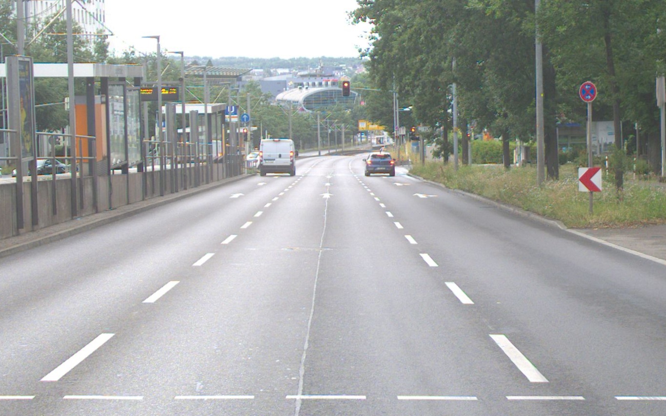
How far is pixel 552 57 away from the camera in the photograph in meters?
43.6

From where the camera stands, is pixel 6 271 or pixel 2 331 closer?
pixel 2 331

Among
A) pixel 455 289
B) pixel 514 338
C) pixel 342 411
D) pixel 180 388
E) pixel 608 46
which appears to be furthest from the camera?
pixel 608 46

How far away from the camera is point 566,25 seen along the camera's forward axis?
3652 centimetres

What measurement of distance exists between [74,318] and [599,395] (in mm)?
6384

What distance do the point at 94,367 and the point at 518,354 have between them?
3.28m

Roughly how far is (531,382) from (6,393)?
3.54 metres

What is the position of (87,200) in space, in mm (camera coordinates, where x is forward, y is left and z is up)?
(35396, 5198, 161)

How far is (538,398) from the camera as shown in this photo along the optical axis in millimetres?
10798

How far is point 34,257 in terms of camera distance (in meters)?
24.7

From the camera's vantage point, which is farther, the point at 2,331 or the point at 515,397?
the point at 2,331

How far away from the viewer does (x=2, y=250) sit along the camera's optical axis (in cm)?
2483

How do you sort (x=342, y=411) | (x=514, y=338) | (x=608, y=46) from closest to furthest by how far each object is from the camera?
(x=342, y=411)
(x=514, y=338)
(x=608, y=46)

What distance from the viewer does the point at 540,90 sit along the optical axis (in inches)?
1835

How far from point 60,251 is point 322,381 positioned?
50.7ft

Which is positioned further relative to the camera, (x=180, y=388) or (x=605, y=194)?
(x=605, y=194)

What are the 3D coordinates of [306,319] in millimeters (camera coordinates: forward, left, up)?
(15857, 254, -1050)

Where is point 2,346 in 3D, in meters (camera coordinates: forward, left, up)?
(13.34, 2.63, -1.10)

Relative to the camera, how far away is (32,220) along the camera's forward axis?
2934 centimetres

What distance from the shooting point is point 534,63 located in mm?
47595

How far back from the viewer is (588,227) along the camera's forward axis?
111 ft

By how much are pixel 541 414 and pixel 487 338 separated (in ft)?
14.6

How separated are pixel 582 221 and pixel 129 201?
12.8 meters
